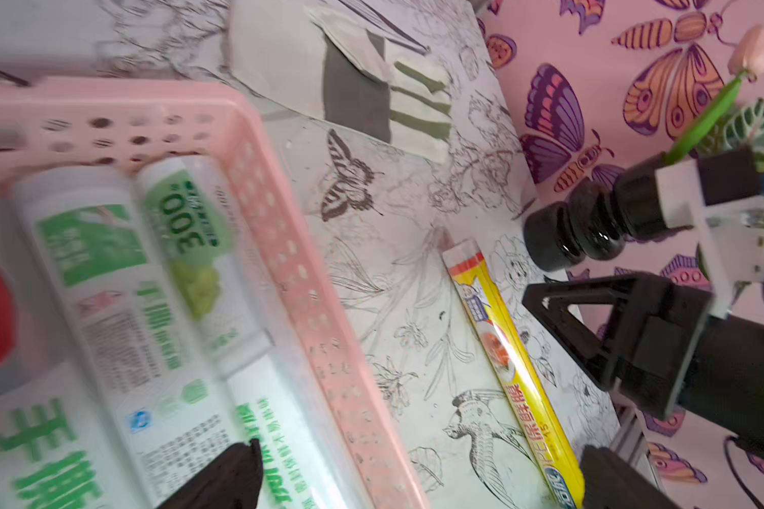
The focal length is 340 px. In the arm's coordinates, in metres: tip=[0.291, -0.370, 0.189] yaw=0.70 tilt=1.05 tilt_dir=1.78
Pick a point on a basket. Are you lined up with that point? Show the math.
Basket: at (70, 121)
Where the gripper would land if lowered vertically: (269, 446)
Gap right in the picture ≈ -0.115 m
Gap up in the picture ≈ 0.124 m
Picture right, in the arm's axes = (cos(yaw), sin(yaw)) = (cos(0.70), sin(0.70)) = (0.765, 0.644)
Picture up, in the arm's axes = (-sin(yaw), cos(yaw)) = (-0.644, 0.765)
Move = gap right * picture right + gap up * picture up = -0.115 * (0.765, 0.644) + 0.124 * (-0.644, 0.765) = (-0.168, 0.021) m
New position = tip + move = (0.291, -0.370) + (-0.168, 0.021) = (0.123, -0.349) m
Distance to move = sqrt((-0.168)^2 + 0.021^2) = 0.169 m
Lined up (within 0.02 m)? 0.169 >= 0.02, so no
